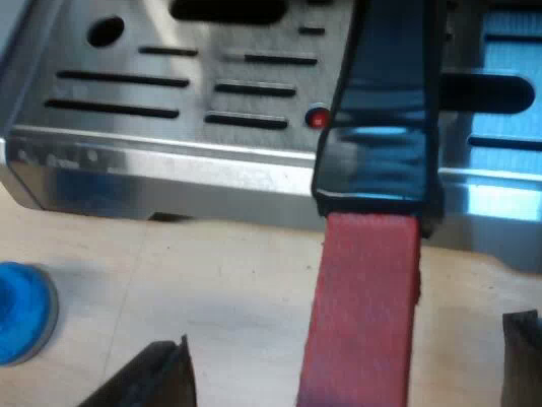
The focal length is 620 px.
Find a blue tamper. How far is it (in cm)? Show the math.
Position in the image: (19, 312)
Opposite edges: (29, 264), (29, 357)
Size in pixels = 357 - 264 = 93 px
Actual size ≈ 4.6 cm
Depth = focal length * actual size / size in pixels = 620 * 4.6 / 93 = 30.7 cm
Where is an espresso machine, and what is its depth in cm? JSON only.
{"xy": [202, 174], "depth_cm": 26.0}
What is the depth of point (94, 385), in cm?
29.2
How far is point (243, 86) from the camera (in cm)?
26.8
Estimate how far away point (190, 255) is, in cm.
30.7
